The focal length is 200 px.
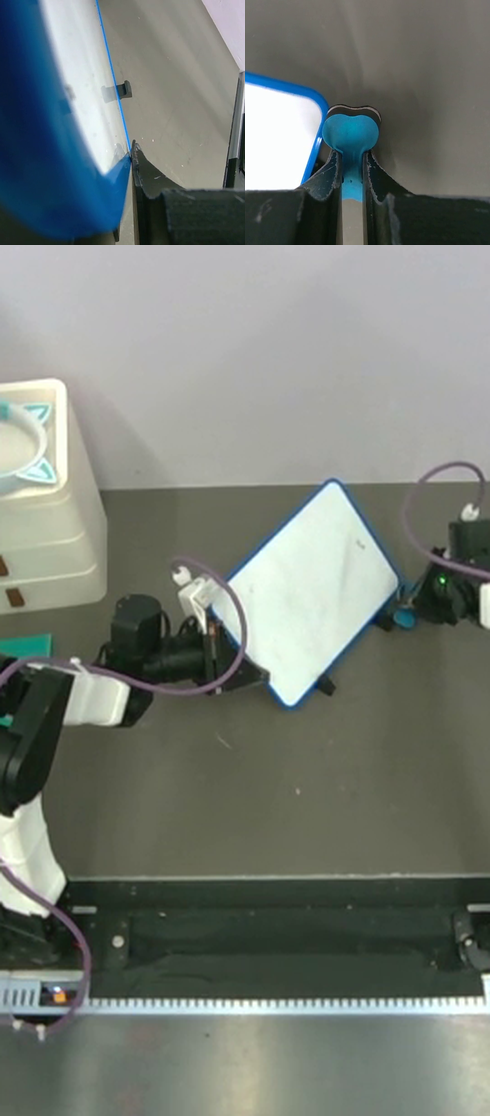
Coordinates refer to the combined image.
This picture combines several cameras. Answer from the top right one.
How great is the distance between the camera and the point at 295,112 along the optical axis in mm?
176

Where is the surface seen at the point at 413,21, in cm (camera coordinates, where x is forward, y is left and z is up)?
(12.3, -2.8, 6.2)

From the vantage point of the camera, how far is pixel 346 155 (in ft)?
0.40

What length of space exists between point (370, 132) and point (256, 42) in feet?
0.48

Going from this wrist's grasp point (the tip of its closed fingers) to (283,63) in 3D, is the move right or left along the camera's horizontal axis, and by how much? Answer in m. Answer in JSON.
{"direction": "left", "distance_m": 0.065}

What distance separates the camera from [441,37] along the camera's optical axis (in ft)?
0.39

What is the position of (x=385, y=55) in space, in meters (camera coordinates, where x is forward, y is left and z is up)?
(0.135, -0.012, 0.045)

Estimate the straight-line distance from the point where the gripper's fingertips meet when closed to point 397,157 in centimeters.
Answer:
3.1

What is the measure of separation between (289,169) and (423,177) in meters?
0.13

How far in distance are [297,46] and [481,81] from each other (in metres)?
0.14

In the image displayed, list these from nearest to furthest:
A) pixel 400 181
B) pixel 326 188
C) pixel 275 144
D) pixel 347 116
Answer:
1. pixel 326 188
2. pixel 347 116
3. pixel 400 181
4. pixel 275 144

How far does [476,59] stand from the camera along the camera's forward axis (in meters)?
0.11

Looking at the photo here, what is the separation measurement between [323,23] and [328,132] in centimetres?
8.6

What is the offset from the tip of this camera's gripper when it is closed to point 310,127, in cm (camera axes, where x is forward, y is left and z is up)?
(2.5, 4.1, 1.7)

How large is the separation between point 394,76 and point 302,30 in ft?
0.28

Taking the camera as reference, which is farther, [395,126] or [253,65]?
[253,65]

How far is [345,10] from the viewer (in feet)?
0.45

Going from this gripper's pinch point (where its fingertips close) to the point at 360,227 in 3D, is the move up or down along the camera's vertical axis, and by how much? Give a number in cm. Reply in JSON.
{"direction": "down", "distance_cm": 7.4}

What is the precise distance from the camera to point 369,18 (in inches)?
5.24

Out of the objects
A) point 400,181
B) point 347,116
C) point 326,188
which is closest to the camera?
point 326,188

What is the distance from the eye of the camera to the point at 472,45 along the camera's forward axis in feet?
0.37

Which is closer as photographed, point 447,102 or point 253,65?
point 447,102

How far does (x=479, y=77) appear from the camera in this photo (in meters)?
0.12

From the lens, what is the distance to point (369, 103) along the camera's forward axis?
148 millimetres

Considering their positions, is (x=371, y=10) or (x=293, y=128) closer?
(x=371, y=10)

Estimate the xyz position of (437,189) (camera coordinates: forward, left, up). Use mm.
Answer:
(142, -49, -47)

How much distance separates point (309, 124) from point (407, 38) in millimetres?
104
